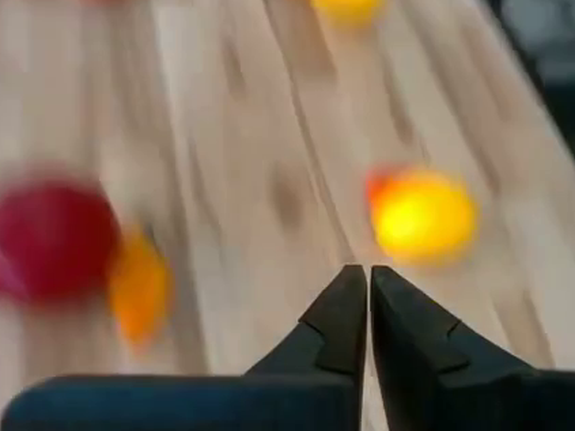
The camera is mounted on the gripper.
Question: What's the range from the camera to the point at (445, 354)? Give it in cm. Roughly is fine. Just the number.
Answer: 6

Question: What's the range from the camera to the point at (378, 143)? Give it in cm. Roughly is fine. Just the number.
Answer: 32

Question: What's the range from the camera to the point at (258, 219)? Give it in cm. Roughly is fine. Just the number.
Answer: 28

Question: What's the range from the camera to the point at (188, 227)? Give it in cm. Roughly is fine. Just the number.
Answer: 27

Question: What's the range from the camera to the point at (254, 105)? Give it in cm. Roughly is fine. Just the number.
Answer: 32

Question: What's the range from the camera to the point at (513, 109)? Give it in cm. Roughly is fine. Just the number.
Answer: 36

